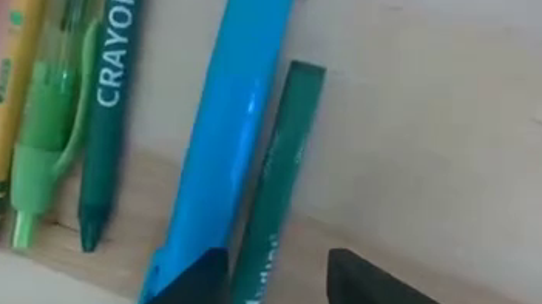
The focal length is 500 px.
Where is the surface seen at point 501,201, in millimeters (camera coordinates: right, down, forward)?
(51, 11, 116)

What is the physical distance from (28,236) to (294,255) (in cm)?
6.6

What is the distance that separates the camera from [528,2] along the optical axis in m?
0.109

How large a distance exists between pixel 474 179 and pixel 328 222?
0.034m

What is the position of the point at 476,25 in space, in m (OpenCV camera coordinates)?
(0.043, -0.026, 0.110)

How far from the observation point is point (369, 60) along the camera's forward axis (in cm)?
11.3

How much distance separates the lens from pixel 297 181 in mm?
118

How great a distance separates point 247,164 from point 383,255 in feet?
0.128

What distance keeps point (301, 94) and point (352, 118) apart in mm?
13

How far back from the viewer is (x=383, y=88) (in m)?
0.114

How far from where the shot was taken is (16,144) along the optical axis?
0.117 metres

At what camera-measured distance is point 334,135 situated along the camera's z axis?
0.116 meters

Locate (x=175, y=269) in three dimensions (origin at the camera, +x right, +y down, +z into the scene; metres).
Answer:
(-0.022, 0.027, 0.115)

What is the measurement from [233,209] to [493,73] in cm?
6.3

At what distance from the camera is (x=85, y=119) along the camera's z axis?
0.377 feet

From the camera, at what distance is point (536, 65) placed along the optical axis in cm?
11.1

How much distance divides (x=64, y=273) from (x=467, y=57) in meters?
0.110

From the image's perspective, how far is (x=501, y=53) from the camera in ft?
0.364
